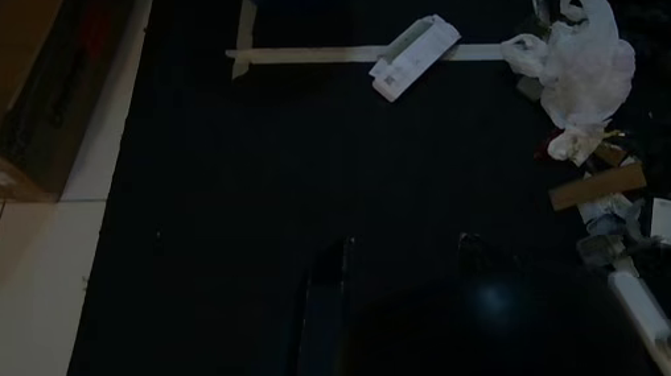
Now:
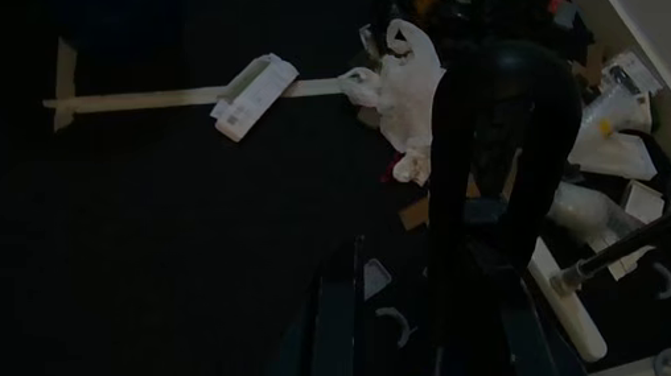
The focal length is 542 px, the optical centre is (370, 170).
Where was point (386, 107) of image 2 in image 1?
[549, 79]
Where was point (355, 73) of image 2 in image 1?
[521, 39]
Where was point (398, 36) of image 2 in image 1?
[573, 1]
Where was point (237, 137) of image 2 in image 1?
[391, 98]
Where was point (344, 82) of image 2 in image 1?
[507, 48]
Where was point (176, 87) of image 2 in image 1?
[341, 44]
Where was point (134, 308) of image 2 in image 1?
[281, 248]
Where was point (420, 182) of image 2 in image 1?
[578, 162]
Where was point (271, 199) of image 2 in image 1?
[417, 163]
